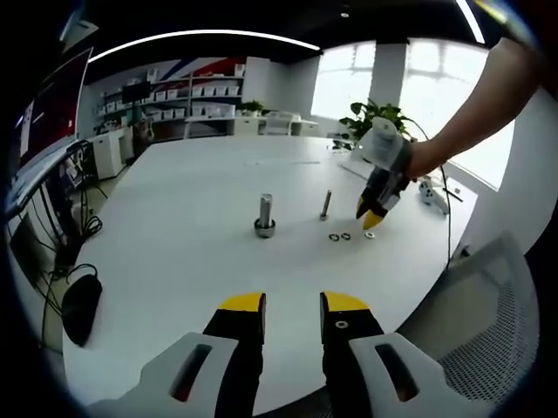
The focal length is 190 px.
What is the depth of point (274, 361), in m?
0.14
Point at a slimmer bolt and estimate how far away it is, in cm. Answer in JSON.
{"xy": [325, 205], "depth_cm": 35.5}
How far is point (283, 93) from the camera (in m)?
4.53
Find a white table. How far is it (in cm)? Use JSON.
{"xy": [166, 252], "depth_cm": 22.8}
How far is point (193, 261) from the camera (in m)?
0.23
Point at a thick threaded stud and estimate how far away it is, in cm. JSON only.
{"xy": [265, 213], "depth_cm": 28.1}
